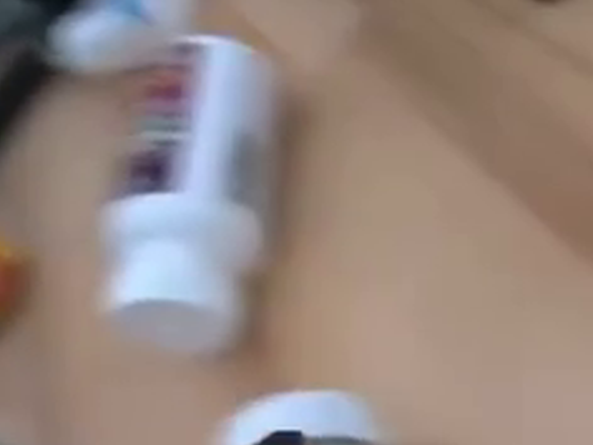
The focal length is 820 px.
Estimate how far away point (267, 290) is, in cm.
35.4
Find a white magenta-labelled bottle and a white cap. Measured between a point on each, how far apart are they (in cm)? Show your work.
White magenta-labelled bottle: at (187, 212), depth ≈ 31.4 cm
White cap: at (320, 413), depth ≈ 23.3 cm
Offset across the image ≈ 9.0 cm
Depth offset = 31.4 − 23.3 = 8.1 cm
Total distance = √(offset across the image² + depth offset²) = √(9.0² + 8.1²) = 12.1 cm
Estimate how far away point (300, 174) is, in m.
0.373
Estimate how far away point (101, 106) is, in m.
0.559
